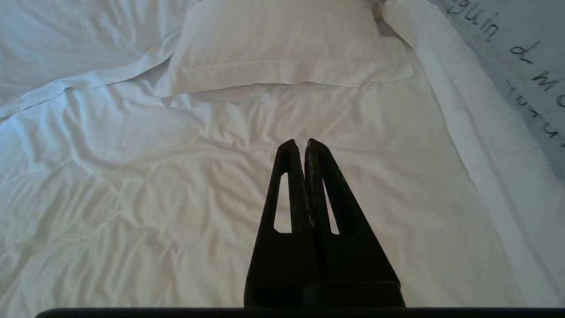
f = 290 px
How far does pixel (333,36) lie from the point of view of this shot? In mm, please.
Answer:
522 mm
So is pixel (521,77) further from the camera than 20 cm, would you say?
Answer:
yes
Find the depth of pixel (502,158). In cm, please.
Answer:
37.0 cm
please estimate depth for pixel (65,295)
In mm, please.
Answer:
428 mm
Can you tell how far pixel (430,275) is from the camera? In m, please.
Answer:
0.360 m
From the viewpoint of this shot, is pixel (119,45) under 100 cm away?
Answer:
yes
